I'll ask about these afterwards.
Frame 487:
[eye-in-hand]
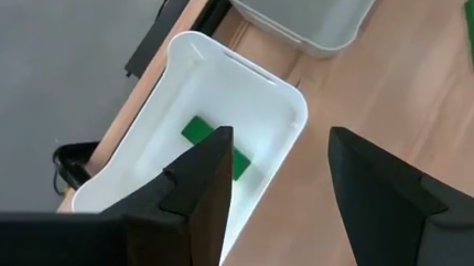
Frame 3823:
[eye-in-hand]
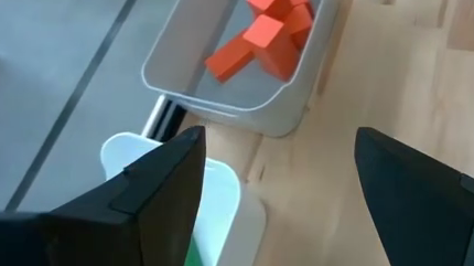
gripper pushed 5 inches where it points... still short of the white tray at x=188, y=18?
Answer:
Yes
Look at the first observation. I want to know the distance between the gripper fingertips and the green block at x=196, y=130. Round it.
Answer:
11 inches
